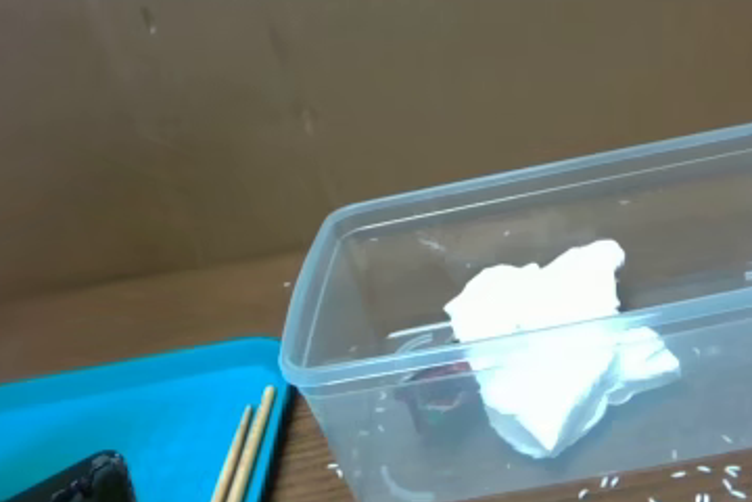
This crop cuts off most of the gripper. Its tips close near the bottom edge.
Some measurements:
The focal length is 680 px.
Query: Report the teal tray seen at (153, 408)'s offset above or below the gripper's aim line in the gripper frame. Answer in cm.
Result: Down 22.1 cm.
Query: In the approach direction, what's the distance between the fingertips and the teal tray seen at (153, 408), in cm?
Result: 29.5 cm.
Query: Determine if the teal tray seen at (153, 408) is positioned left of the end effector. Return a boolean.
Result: True
